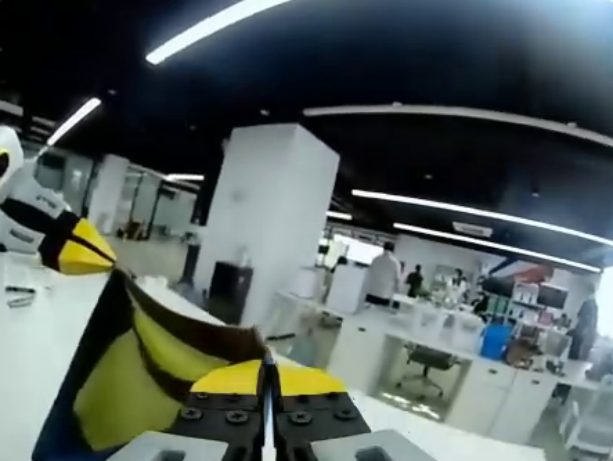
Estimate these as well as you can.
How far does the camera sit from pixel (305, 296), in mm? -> Around 2752 millimetres.
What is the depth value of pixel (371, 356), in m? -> Estimated at 2.248 metres.
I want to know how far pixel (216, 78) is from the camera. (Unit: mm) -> I'd estimate 2682 millimetres.
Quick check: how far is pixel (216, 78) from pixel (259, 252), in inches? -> About 75.8 inches, straight-line.
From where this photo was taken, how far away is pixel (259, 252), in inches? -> 119.9 inches from the camera.
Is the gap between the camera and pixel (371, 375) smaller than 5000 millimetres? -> Yes.
